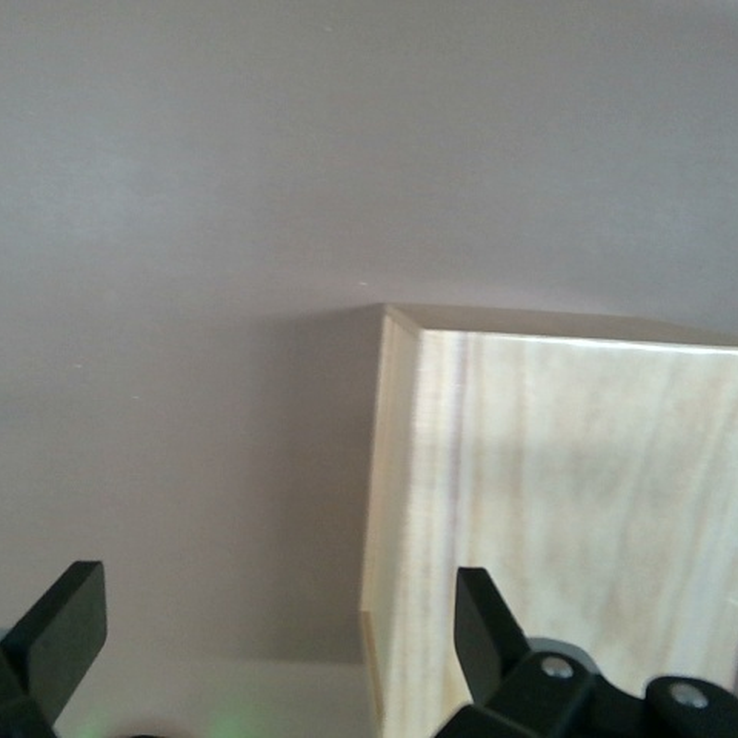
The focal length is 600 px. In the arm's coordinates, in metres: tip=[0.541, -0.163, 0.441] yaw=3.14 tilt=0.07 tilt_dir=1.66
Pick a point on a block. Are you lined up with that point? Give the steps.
Block: at (588, 457)
Where the gripper would land: (305, 366)
Offset right in the image ≈ 0.195 m
Offset up in the image ≈ -0.036 m
Image right, in the arm's axes = (cos(yaw), sin(yaw)) = (cos(3.14), sin(3.14)) = (-1.000, 0.002)
Image up, in the arm's axes = (-sin(yaw), cos(yaw)) = (-0.002, -1.000)
Move = offset right × image right + offset up × image up = 0.195 × (-1.000, 0.002) + (-0.036) × (-0.002, -1.000) = (-0.195, 0.036) m
Goal = tip + move = (0.541, -0.163) + (-0.195, 0.036) = (0.346, -0.127) m
Distance to move = √((-0.195)² + 0.036²) = 0.198 m
Lined up (within 0.02 m)? 0.198 ≥ 0.02, so no
